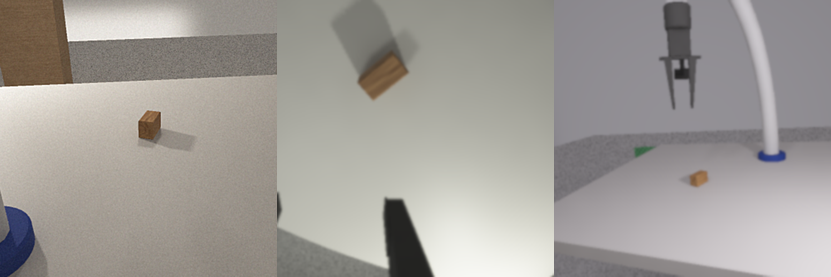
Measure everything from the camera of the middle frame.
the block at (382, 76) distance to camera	24.8 cm
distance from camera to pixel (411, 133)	31.3 cm
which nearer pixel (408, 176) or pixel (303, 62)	pixel (303, 62)
